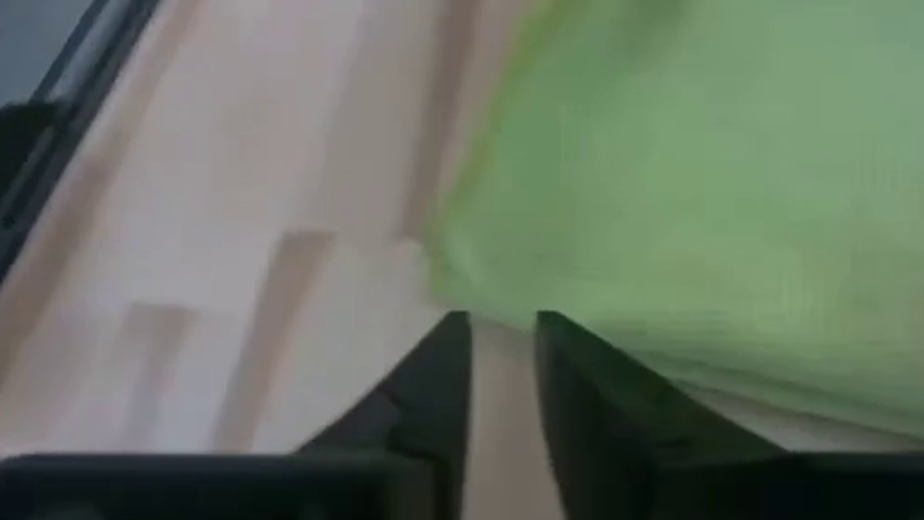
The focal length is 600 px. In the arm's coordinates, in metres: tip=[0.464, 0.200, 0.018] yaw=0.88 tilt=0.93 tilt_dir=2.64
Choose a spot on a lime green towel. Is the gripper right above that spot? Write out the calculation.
Lime green towel: pixel (740, 190)
Where the gripper would land: (525, 379)
Offset right in the picture ~ 0.054 m
Offset up in the picture ~ 0.041 m
Picture right, in the arm's axes = (cos(yaw), sin(yaw)) = (cos(0.88), sin(0.88)) = (0.637, 0.771)
Picture up, in the arm's axes = (-sin(yaw), cos(yaw)) = (-0.771, 0.637)
Move = offset right * picture right + offset up * picture up = 0.054 * (0.637, 0.771) + 0.041 * (-0.771, 0.637) = (0.003, 0.068) m
New position = tip + move = (0.464, 0.200) + (0.003, 0.068) = (0.467, 0.268) m
Length of the move = sqrt(0.003**2 + 0.068**2) = 0.068 m
Lined up (within 0.02 m)? 0.068 >= 0.02, so no
